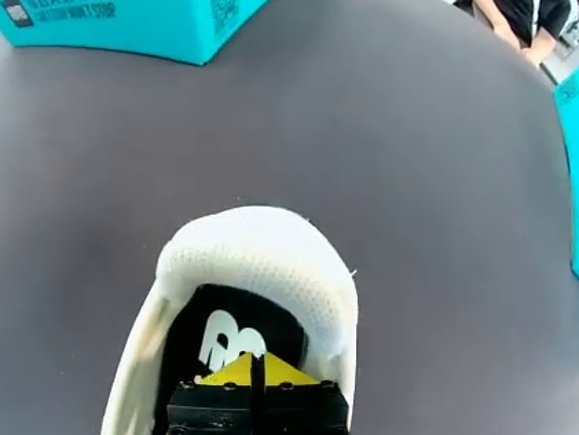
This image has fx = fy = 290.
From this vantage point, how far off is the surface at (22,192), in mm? Roughly 163 mm.
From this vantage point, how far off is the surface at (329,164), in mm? Roughly 190 mm.
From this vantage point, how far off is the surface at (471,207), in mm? Roughly 194 mm.
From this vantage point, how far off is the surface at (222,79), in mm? Roughly 204 mm.
